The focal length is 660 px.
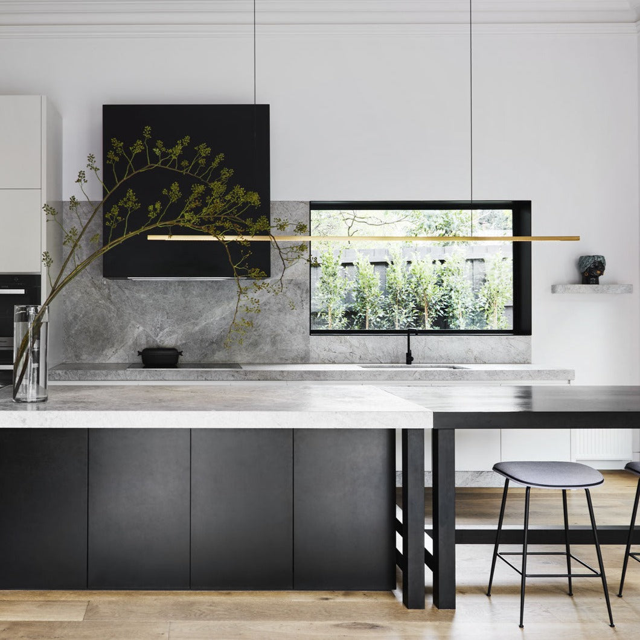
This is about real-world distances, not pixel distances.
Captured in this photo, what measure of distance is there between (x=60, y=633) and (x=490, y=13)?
15.7 feet

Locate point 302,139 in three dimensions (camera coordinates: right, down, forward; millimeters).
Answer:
(-129, -1355, 4965)

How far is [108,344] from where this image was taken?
4938mm

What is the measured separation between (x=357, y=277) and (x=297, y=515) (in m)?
2.73

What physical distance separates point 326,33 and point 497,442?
10.5 feet

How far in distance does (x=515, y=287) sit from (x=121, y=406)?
3.60 metres

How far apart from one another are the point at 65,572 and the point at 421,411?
160 cm

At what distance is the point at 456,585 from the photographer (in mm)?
2844

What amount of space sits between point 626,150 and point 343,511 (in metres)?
3.81

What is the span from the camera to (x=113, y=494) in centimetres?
272

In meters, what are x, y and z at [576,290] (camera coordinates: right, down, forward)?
(1.90, -0.22, 4.91)

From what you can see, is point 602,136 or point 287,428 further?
point 602,136

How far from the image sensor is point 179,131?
4.54 metres

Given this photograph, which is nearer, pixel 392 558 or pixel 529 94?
pixel 392 558

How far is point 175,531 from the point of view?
8.94 feet

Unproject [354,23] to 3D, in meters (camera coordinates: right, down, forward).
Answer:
(0.26, -2.21, 4.93)

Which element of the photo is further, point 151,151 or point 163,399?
point 151,151

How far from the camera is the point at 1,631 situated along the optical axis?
94.0 inches

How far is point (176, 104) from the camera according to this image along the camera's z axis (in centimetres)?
486

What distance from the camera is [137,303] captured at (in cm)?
495

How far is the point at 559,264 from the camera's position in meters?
5.03
